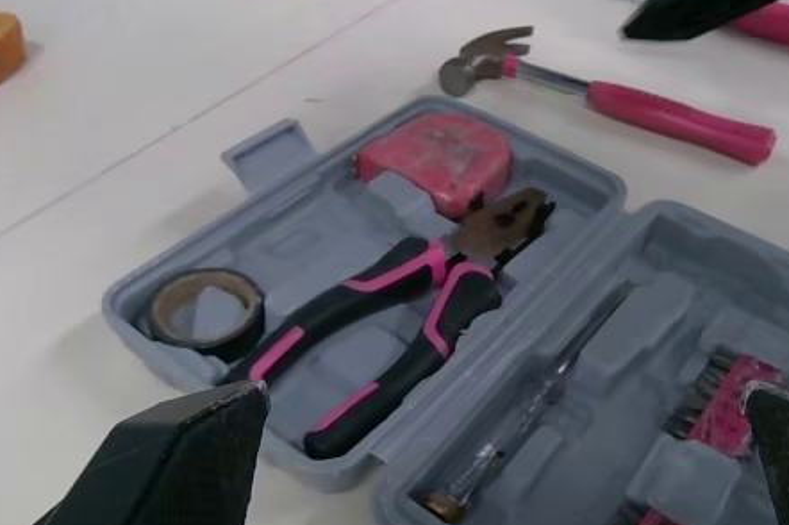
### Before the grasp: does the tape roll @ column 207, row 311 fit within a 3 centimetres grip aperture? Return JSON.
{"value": false}

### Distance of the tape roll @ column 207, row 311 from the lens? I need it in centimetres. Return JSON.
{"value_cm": 26.8}

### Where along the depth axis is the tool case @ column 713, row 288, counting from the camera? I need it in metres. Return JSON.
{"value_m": 0.286}

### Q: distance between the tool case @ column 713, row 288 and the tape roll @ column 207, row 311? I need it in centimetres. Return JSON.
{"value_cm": 19.9}

